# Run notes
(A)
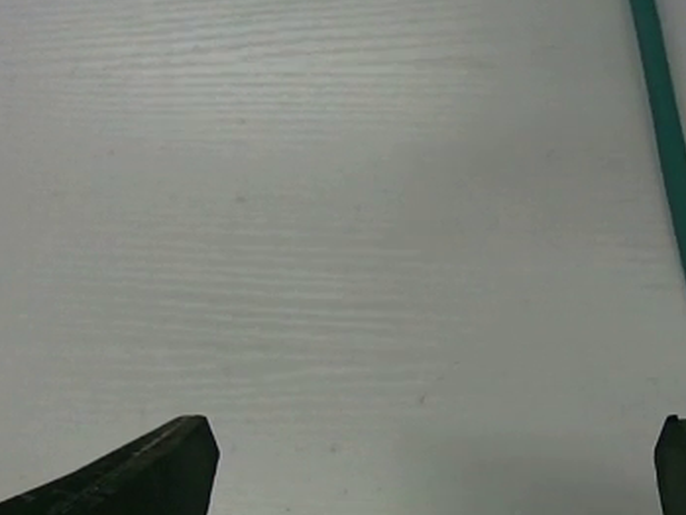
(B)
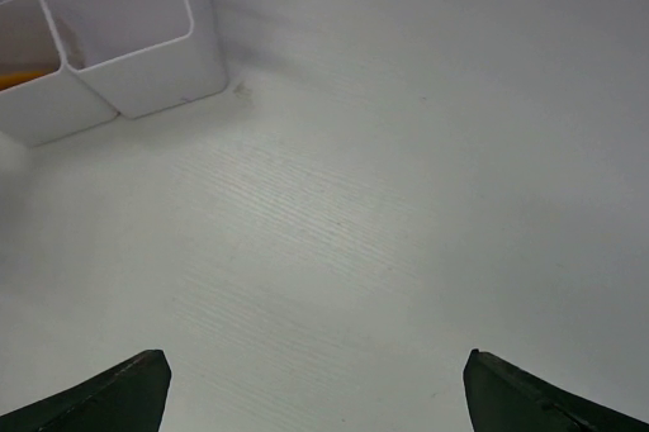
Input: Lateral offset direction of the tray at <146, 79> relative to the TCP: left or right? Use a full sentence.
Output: With respect to the fingers, the tray at <146, 79> is located on the left.
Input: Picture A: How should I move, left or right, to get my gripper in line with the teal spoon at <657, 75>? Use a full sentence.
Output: The lateral correction needed for the teal spoon at <657, 75> is to the right.
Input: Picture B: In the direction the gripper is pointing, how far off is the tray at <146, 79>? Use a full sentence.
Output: Along where the gripper points, the separation between its tips and the tray at <146, 79> is 11 in.
